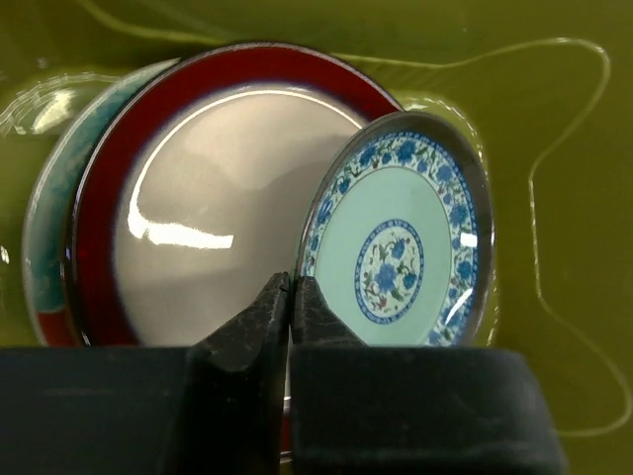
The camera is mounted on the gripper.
Operator: Quick one: depth of point (421, 267)?
A: 20.7 cm
B: 14.8 cm
Robot: A: 20.7 cm
Operator: For the log: distance between point (466, 199) and point (631, 376)?
A: 30.4 cm
B: 8.0 cm
C: 15.6 cm
Robot: C: 15.6 cm
Operator: Point (483, 101) is how far from the camera?
A: 29.6 cm
B: 14.8 cm
Robot: A: 29.6 cm
Operator: How much distance separates the camera from point (466, 199)?
A: 69.1 cm
B: 21.9 cm
C: 122.7 cm
D: 38.9 cm
Robot: B: 21.9 cm
Operator: Estimate the camera's range to point (597, 19).
A: 11.4 cm
B: 21.3 cm
C: 6.1 cm
Robot: B: 21.3 cm
